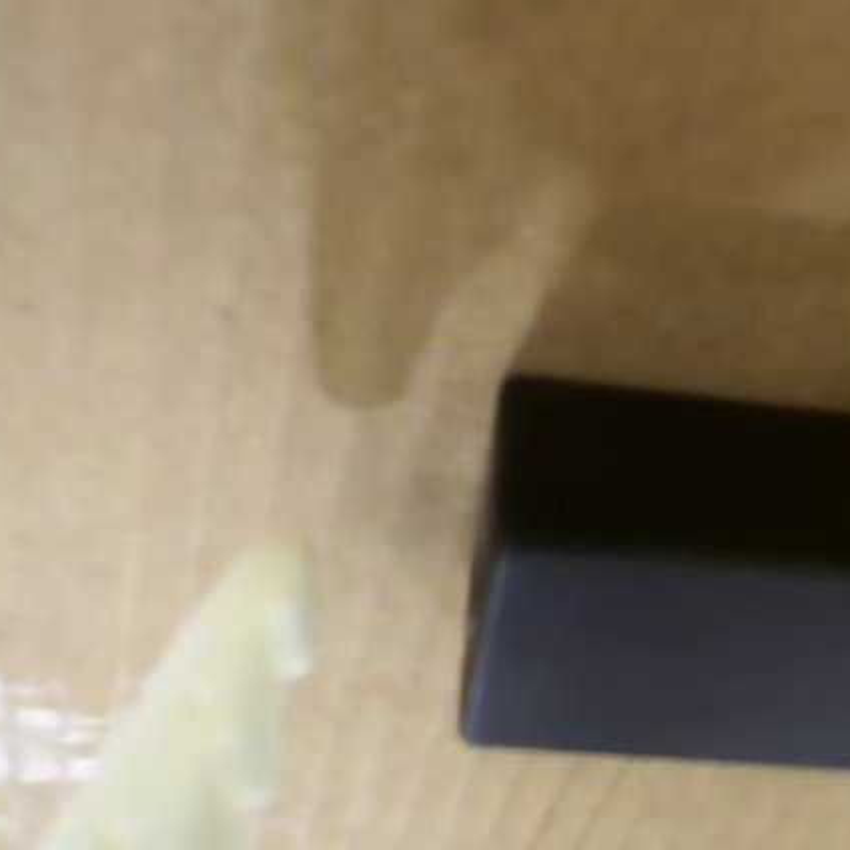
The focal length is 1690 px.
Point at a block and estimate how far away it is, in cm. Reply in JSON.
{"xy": [776, 592], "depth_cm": 9.5}
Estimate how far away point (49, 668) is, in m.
0.123
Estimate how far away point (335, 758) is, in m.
0.133
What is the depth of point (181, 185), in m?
0.095
